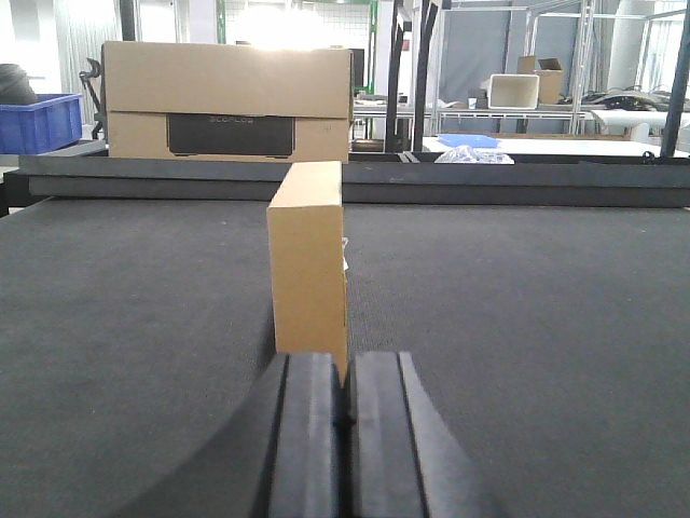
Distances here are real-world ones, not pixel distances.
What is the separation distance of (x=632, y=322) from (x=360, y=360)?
1.747ft

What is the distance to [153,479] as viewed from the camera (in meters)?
0.321

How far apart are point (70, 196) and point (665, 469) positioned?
1026 millimetres

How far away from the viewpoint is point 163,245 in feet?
2.488

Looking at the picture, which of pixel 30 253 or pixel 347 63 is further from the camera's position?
pixel 347 63

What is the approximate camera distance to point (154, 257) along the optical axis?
2.329ft

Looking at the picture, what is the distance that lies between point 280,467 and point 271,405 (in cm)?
1.6

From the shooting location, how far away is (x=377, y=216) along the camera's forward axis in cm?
95.2

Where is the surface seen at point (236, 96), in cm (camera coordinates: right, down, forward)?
(-18.1, -26.7, 99.6)

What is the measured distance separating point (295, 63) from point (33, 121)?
1.069 meters

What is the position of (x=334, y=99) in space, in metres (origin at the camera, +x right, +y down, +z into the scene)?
(0.002, -0.264, 1.004)

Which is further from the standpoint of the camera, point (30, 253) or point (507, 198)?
point (507, 198)

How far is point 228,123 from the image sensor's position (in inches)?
39.68

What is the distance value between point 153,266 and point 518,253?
1.623 ft

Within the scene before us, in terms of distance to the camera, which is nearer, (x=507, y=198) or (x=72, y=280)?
(x=72, y=280)

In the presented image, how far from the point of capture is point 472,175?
3.386 feet

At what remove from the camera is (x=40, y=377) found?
1.409ft

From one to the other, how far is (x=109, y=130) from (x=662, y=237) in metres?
0.989

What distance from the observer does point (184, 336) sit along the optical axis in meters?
0.495

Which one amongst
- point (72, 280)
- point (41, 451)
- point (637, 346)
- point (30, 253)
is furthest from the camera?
point (30, 253)

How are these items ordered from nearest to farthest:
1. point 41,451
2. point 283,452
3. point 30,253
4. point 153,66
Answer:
1. point 283,452
2. point 41,451
3. point 30,253
4. point 153,66

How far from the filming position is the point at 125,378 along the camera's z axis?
428mm

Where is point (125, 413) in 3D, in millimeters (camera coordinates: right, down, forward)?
(-148, 123, 382)
